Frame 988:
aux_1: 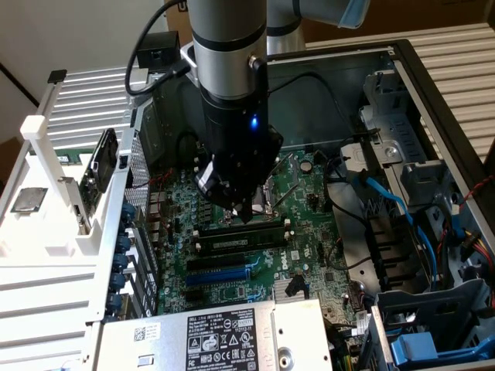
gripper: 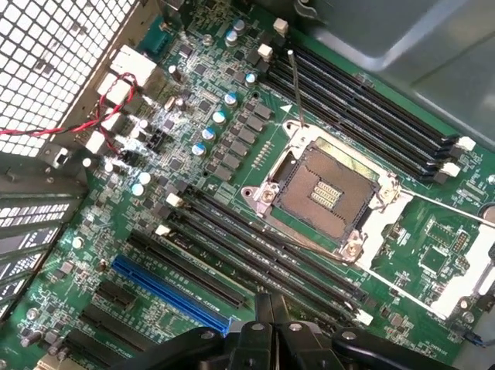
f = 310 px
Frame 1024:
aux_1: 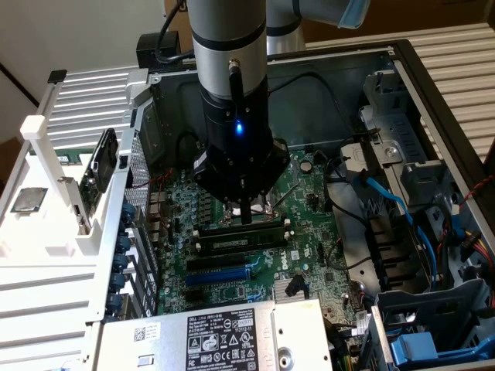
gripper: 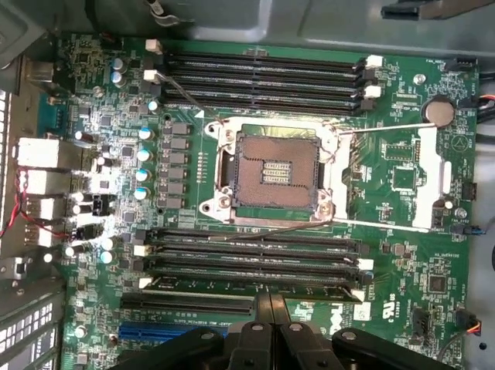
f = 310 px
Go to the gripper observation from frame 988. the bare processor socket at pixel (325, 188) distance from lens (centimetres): 21.7
